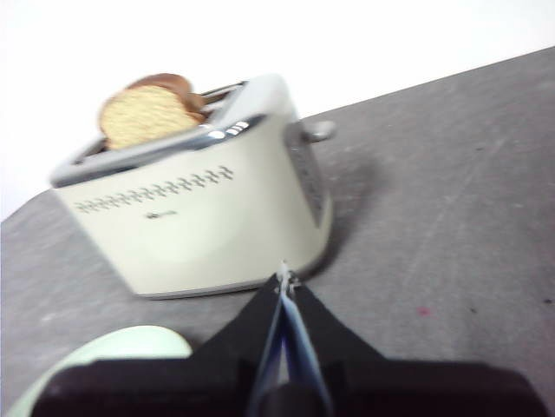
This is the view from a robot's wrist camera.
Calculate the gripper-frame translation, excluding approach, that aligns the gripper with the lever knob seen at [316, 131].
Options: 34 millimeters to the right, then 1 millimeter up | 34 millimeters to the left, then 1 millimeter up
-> 34 millimeters to the right, then 1 millimeter up
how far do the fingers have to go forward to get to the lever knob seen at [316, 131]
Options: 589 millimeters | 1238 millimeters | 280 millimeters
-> 280 millimeters
